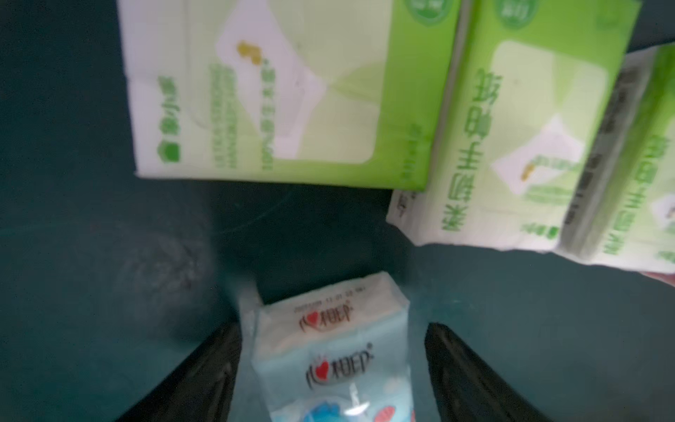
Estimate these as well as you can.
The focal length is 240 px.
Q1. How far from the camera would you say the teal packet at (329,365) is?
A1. 2.9 inches

